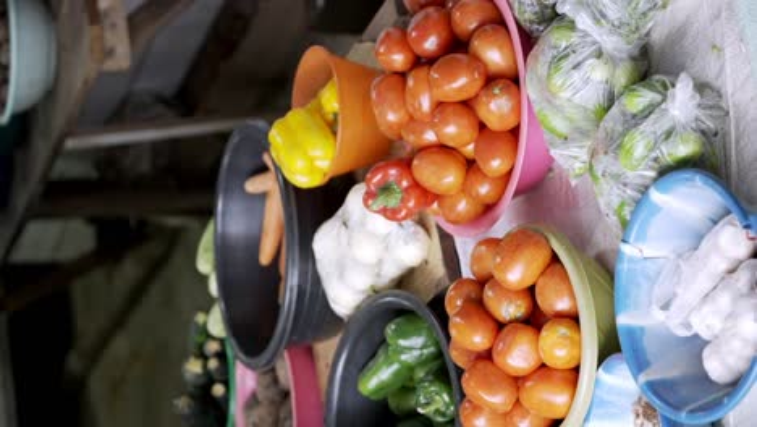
Q1. Work out whether the carrot at pixel (270, 227) or the wooden plank at pixel (149, 131) is the more distant one.
[1] the carrot [2] the wooden plank
A1. 2

Q2. What's the length of the vector from the plastic container at pixel (254, 280) to the spot at pixel (20, 94)?
[1] 2 ft [2] 3 ft [3] 5 ft
A2. 1

Q3. Which is the far one, the plastic container at pixel (254, 280) or the red bell pepper at pixel (395, 191)?
[1] the red bell pepper [2] the plastic container
A3. 2

Q4. What's the camera depth reading for the yellow bell pepper at pixel (303, 146)?
[1] 6 ft [2] 3 ft [3] 11 ft [4] 20 ft
A4. 1

Q5. Which one is less deep in the scene, the spot at pixel (730, 160) or the spot at pixel (20, 94)?
[1] the spot at pixel (730, 160) [2] the spot at pixel (20, 94)
A5. 1

Q6. Please give distance of the red bell pepper at pixel (395, 191) from the wooden plank at pixel (149, 131).
[1] 8 ft [2] 4 ft
A6. 2

Q7. What's the spatial distance between the spot at pixel (542, 356) and the carrot at pixel (270, 227)?
[1] 1 ft [2] 4 ft [3] 8 ft [4] 2 ft
A7. 4

